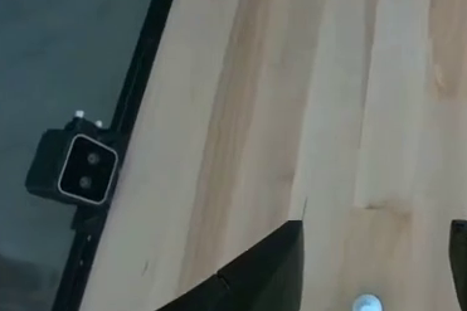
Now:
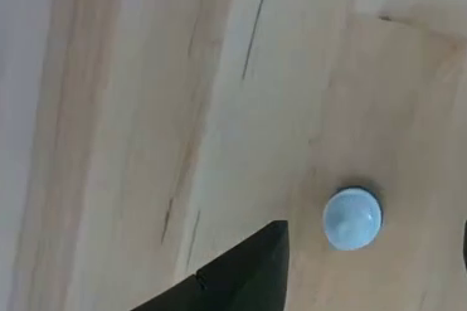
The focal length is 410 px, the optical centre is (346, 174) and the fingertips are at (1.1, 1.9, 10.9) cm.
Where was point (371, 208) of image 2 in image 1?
[377, 303]
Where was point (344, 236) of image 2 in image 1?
out of view
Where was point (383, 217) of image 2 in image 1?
[383, 309]
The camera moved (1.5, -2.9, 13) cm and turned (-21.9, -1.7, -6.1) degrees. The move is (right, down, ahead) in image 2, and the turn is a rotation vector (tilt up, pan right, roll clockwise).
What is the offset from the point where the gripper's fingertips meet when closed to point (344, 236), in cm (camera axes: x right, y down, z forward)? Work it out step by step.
Match in image 1: out of view, so can't triangulate
Depth ≈ 11.4 cm
Right of the camera = (x - centre x) × depth / focal length = (344 - 346) × 11.4 / 410 = -0.1 cm
Down from the camera = (y - centre y) × depth / focal length = (236 - 174) × 11.4 / 410 = 1.7 cm
From the fingertips = (right, down, depth) - fingertips = (-0.1, 1.7, 11.4) - (1.1, 1.9, 10.9) = (-1.2, -0.2, 0.5) cm
Between the fingers? maybe
